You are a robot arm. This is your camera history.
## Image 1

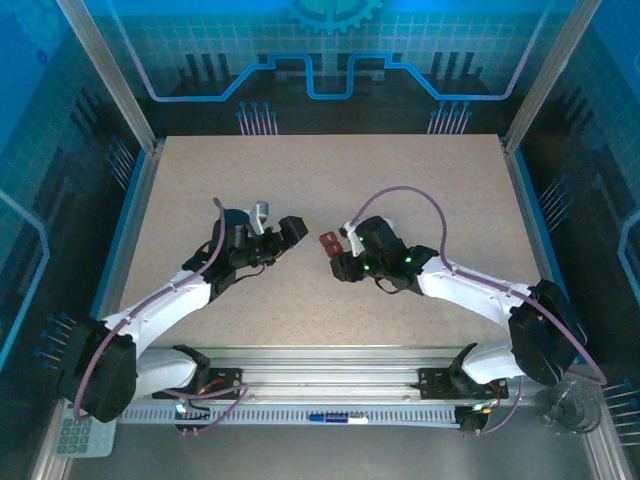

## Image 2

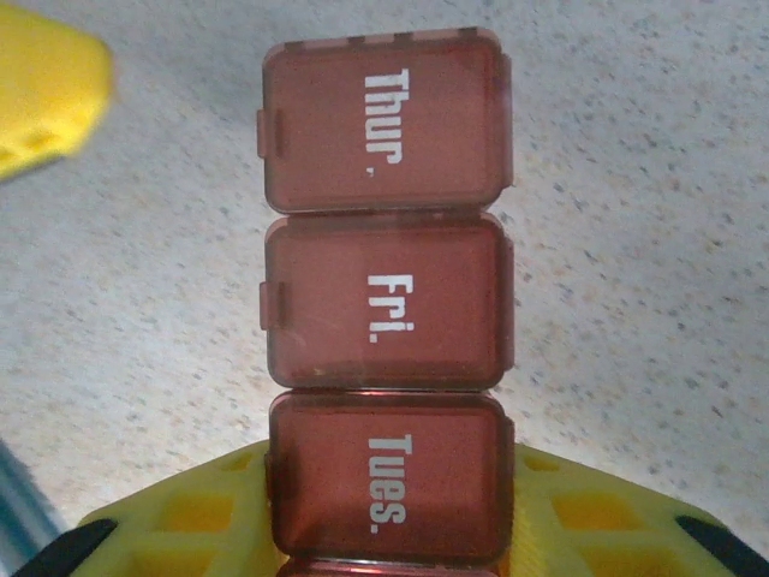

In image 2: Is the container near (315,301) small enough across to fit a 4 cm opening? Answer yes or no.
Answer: yes
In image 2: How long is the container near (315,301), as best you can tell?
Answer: Roughly 4.1 cm at its longest.
